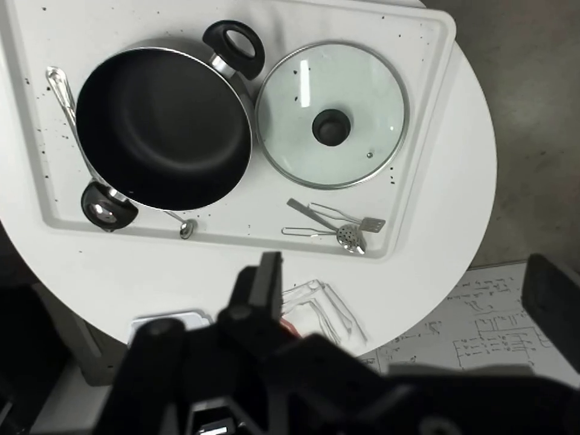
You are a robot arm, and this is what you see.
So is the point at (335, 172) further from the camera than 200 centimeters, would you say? No.
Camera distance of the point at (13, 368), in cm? 150.3 centimeters.
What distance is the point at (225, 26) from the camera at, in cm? 55.5 centimeters.
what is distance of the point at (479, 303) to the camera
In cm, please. 156.6 centimeters.
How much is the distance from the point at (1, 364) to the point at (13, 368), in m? 0.065 meters.
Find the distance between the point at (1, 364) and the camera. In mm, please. 1448 millimeters.
